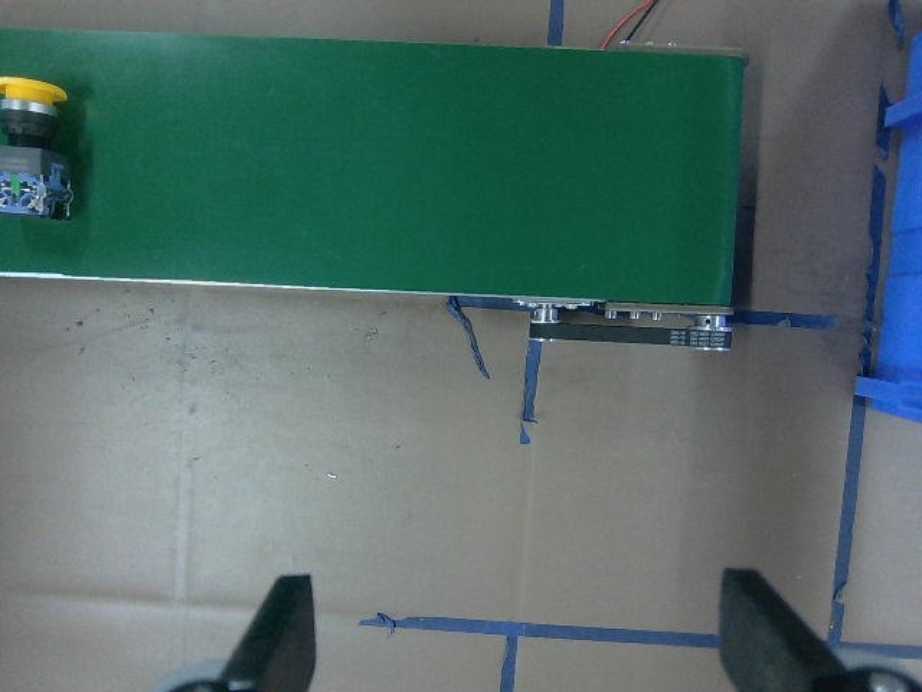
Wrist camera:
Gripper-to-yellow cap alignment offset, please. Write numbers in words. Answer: Left by eleven inches, then up by seven inches
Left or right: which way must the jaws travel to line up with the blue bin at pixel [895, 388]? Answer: Right
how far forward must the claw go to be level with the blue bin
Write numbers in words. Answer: Eleven inches
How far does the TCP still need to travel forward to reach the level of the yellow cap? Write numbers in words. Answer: Ten inches
